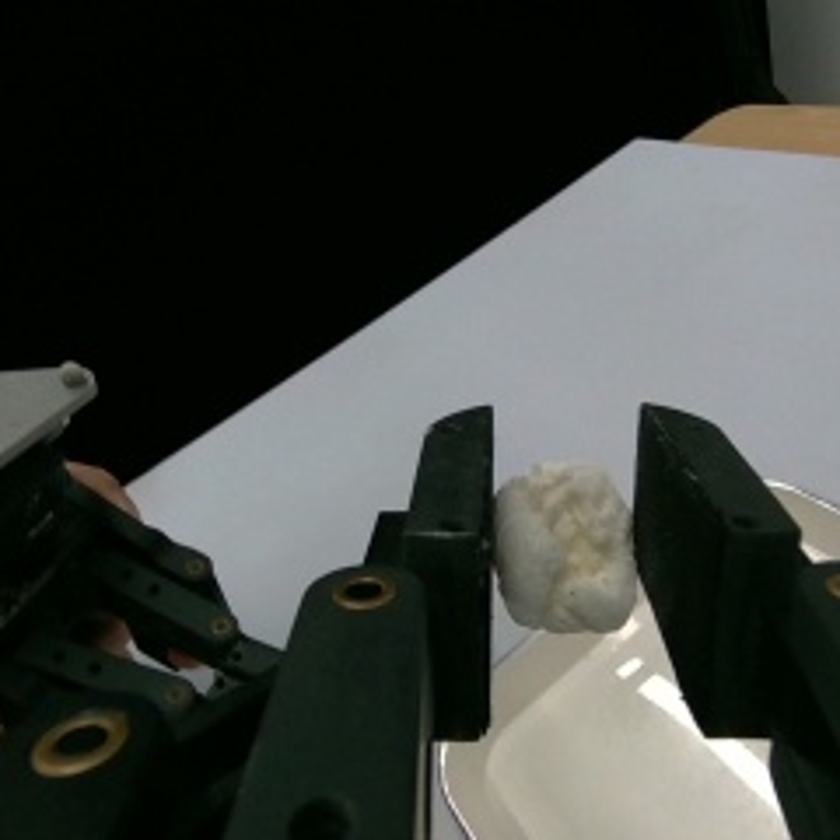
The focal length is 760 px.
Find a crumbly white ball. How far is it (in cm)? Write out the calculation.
Location: (561, 519)
Edge pixels: (565, 463), (565, 631)
Size in pixels = 631 - 463 = 168 px
Physical size ≈ 2.0 cm
Distance from the camera = focal length * physical size / size in pixels = 760 * 2.0 / 168 = 9.0 cm
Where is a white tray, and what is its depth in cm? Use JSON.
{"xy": [593, 764], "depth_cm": 23.1}
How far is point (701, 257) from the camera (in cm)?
43.8
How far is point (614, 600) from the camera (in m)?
0.08
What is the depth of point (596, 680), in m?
0.25
